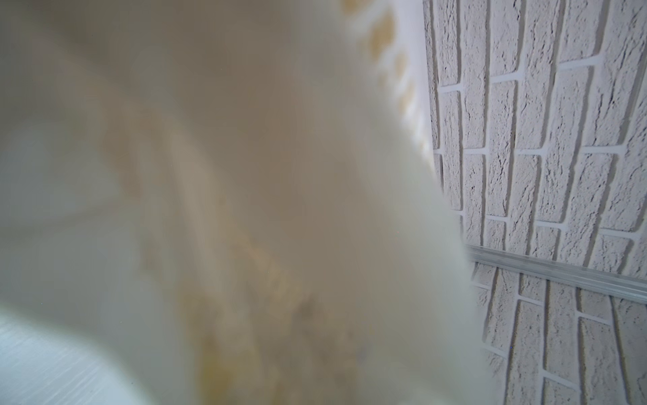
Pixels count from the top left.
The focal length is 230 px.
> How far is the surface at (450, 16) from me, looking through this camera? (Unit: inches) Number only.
17.2
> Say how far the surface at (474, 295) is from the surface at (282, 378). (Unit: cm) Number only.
66.7
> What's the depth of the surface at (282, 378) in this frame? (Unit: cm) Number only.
6.3
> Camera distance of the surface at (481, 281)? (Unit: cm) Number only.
58.7
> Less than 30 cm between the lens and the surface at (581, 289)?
No
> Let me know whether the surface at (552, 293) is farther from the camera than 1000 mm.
No
